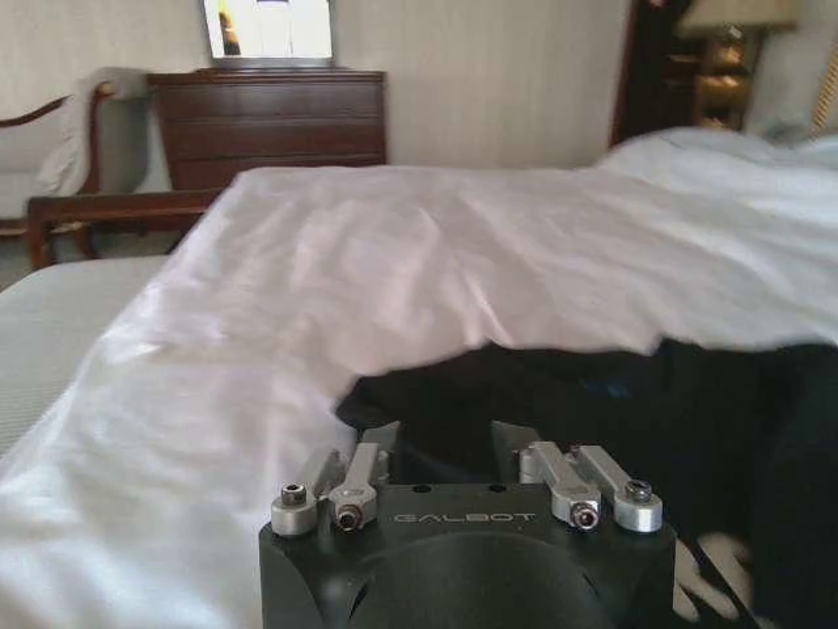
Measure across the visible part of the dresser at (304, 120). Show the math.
Actual size ≈ 112.6 cm
Edges: (161, 133), (384, 113)
Size in pixels = √((384 − 161)² + (133 − 113)²) = 224 px
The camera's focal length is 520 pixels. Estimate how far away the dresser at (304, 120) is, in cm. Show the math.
Depth = focal length × actual size / size in pixels = 520 × 112.6 / 224 = 261.4 cm
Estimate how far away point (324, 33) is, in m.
2.887
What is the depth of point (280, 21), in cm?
283.1
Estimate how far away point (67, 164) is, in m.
2.372
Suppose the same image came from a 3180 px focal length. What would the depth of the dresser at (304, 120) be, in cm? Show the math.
Depth = focal length × actual size / size in pixels = 3180 × 112.6 / 224 = 1598.5 cm
